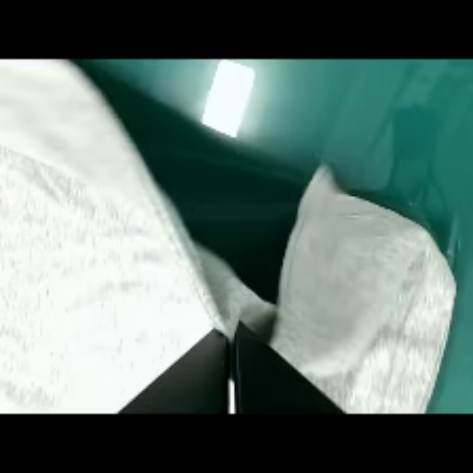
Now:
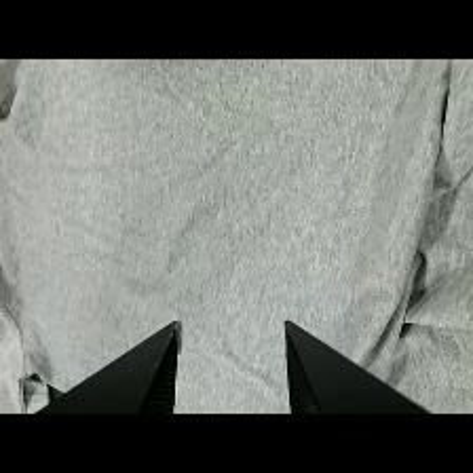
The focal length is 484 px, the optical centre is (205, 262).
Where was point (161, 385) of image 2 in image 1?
on the gripper
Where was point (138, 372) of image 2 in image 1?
on the gripper
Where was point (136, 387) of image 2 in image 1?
on the gripper
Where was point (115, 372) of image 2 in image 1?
on the gripper
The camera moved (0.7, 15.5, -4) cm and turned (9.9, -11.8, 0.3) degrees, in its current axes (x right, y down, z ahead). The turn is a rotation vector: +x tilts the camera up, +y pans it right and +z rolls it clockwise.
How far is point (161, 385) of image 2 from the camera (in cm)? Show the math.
Same point in image 1: it moves with the camera, so can't triangulate
Estimated depth: about 14.0 cm
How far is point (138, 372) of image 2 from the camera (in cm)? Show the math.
Same point in image 1: it moves with the camera, so can't triangulate
Estimated depth: about 12.5 cm
